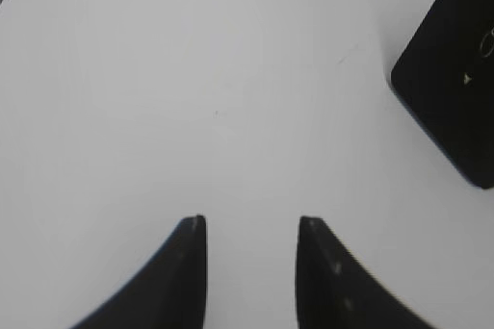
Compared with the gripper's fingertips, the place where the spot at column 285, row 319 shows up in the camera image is lower.
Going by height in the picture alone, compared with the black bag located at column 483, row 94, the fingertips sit lower.
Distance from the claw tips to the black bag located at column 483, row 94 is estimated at 13 inches.
